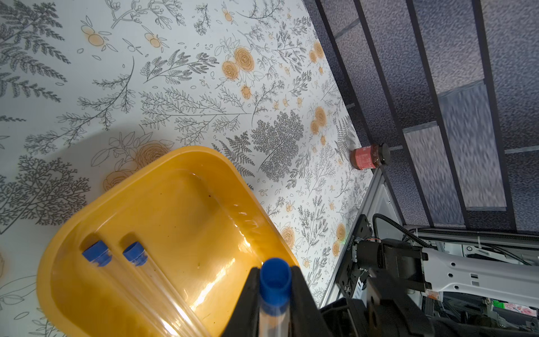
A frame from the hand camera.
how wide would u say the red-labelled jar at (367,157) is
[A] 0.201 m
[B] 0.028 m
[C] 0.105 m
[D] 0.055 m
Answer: D
